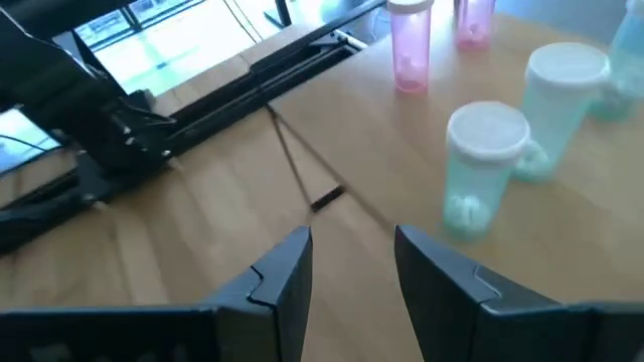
Q: Bucketing x into two bins where bin 0 is the right half, which does the cap at x=488, y=127 fall in, column 0 or column 1?
A: column 0
Q: Would a small move of the gripper to the camera's left take it farther from the cap at x=488, y=127?
A: yes
Q: Suppose we store range-from-camera for the cap at x=488, y=127 and the pink bottle at x=410, y=66. Which gets the maximum of the two ranges, the cap at x=488, y=127 or the pink bottle at x=410, y=66?
A: the pink bottle
Q: Does the cap at x=488, y=127 miss out on being the more distant of it and the pink bottle at x=410, y=66 from the lens?
A: yes
